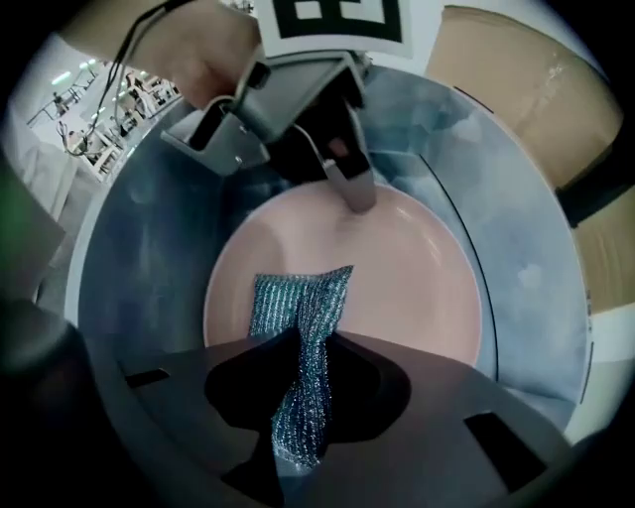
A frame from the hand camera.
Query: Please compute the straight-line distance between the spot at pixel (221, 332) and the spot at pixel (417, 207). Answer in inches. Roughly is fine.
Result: 8 in
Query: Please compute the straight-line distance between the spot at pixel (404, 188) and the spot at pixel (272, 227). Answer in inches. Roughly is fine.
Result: 7 in
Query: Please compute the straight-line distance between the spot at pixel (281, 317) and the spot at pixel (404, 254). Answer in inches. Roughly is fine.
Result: 5 in
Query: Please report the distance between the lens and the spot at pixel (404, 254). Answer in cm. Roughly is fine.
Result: 14 cm
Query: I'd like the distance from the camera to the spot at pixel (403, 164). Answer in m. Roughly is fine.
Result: 0.20 m
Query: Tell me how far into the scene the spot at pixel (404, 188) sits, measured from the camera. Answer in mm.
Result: 182 mm
